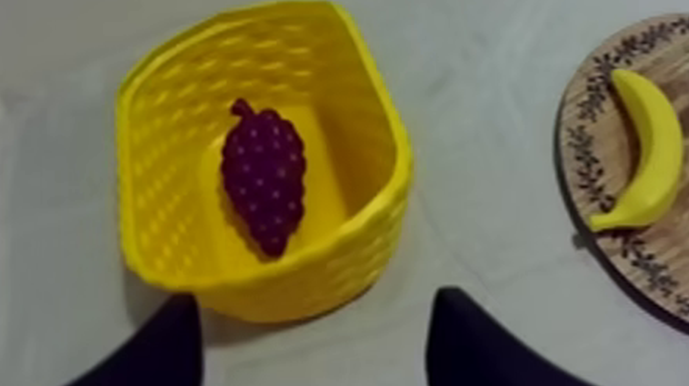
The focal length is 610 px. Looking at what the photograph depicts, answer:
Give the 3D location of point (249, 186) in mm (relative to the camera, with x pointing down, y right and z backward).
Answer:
(-5, -71, -449)

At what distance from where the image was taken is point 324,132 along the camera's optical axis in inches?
20.16

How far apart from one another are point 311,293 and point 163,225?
4.74 inches

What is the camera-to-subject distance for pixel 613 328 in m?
0.374

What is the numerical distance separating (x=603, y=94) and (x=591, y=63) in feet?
0.111

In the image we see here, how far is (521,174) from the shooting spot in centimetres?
45.7

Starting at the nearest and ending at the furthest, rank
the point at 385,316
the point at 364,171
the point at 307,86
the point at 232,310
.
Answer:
the point at 232,310, the point at 385,316, the point at 364,171, the point at 307,86

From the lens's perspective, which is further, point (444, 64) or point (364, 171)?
point (444, 64)

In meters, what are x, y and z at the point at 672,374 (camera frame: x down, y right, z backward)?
(0.121, 0.219, -0.346)

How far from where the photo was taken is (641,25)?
0.492 m

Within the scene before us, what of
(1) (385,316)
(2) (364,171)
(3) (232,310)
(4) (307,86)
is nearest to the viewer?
(3) (232,310)

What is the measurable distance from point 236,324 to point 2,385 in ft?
0.740

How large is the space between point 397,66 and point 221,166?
0.185 meters

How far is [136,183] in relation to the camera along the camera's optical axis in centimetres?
40.5

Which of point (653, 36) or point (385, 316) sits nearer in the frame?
point (385, 316)

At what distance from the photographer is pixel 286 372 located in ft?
1.355

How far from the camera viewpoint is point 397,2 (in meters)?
0.601

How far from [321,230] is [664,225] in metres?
0.263

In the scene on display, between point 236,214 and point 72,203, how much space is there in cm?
18.3

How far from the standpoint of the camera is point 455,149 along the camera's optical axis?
485mm

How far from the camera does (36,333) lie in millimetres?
467

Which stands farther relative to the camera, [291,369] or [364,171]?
[364,171]

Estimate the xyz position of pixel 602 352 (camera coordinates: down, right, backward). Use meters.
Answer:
(0.106, 0.173, -0.367)
